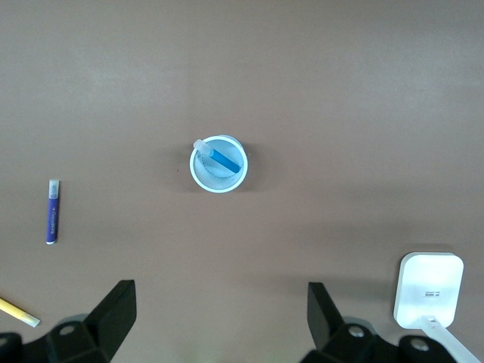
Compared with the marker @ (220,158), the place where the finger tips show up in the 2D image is lower.
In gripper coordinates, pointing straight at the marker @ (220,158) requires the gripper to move up.
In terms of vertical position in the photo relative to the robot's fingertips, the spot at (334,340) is further down.
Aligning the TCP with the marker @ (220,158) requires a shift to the left.
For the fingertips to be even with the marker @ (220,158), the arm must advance 0.333 m.
